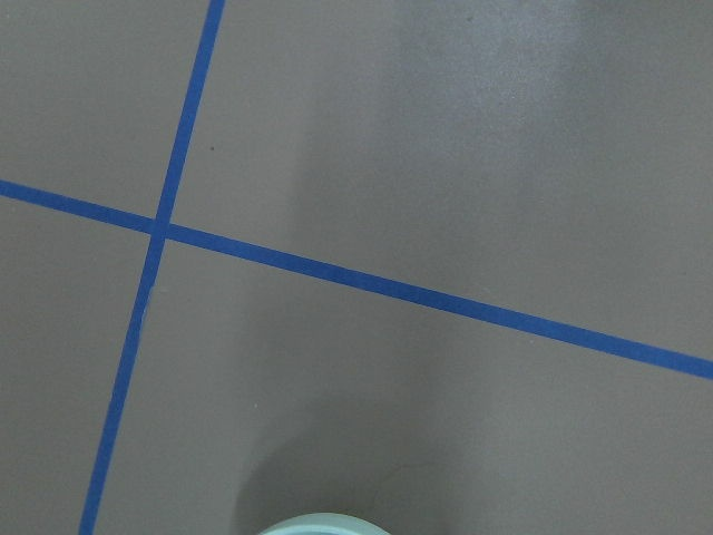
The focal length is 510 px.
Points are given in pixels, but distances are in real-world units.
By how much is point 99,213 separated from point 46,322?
0.080 meters

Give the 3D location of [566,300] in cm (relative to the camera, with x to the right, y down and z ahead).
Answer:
(12.0, 2.0, 29.4)

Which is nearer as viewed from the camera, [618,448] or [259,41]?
[618,448]

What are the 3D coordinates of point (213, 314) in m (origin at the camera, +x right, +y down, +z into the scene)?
(-0.090, 0.031, 0.321)

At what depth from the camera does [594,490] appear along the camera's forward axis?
0.291 metres

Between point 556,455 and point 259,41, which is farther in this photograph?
point 259,41

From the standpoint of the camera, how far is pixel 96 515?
33.0 cm

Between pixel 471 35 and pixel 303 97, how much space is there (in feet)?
0.349

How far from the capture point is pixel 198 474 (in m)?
0.321

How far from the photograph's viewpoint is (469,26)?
30.3 cm

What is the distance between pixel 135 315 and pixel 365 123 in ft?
0.621

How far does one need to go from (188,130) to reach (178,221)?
0.057 metres

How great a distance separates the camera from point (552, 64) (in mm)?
297

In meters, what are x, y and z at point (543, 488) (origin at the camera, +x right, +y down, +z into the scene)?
(0.107, 0.128, 0.295)

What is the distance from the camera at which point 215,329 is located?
32.1cm

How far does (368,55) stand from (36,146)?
22.5 centimetres

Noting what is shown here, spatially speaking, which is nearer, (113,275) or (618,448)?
(618,448)

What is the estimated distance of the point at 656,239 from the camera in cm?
28.8

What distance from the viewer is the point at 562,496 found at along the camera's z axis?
0.293 meters

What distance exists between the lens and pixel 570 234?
0.966ft

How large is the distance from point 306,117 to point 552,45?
0.490ft
